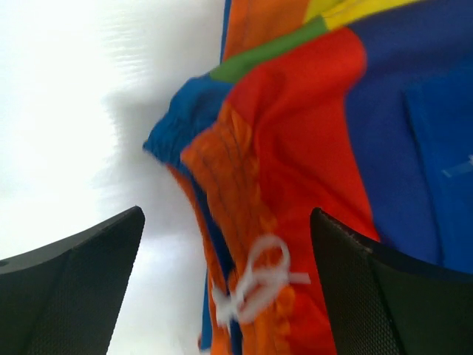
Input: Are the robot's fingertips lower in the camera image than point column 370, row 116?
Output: Yes.
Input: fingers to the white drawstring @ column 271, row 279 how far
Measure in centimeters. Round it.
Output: 4 cm in a straight line.
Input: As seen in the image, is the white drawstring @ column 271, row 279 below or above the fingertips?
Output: In the image, the white drawstring @ column 271, row 279 is below the fingertips.
